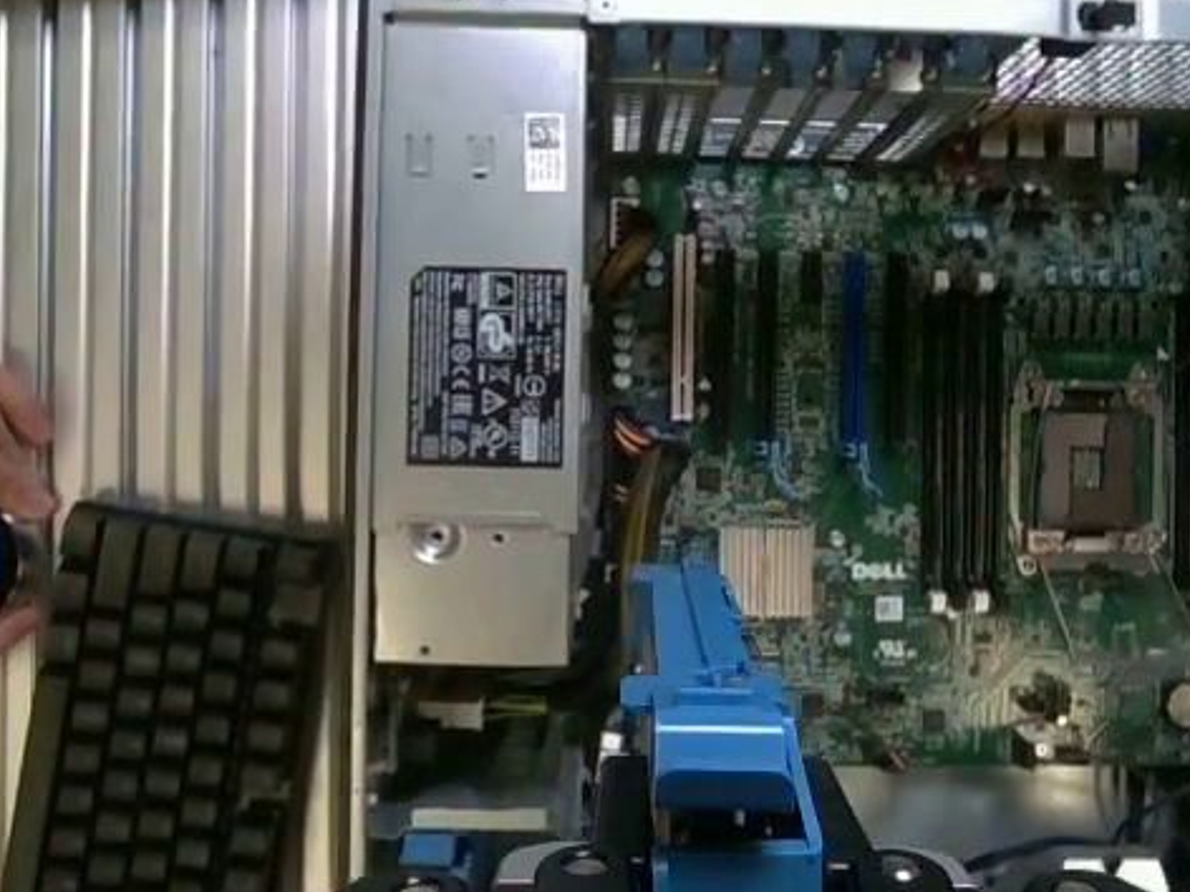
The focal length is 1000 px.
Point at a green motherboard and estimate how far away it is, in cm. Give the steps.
Pixel: (961, 386)
Opposite edges: (937, 167), (943, 762)
Apparent span = √((943 - 937)² + (762 - 167)²) = 595 px
Physical span ≈ 28.6 cm
Distance from the camera = focal length × physical span / apparent span = 1000 × 28.6 / 595 = 48.1 cm
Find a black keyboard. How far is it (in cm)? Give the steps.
Pixel: (167, 757)
Opposite edges: (25, 746), (301, 791)
Apparent span = √((301 - 25)² + (791 - 746)²) = 280 px
Physical span ≈ 12.5 cm
Distance from the camera = focal length × physical span / apparent span = 1000 × 12.5 / 280 = 44.6 cm
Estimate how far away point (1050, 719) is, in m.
0.476
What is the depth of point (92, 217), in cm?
48.5
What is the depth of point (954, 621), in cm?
47.5
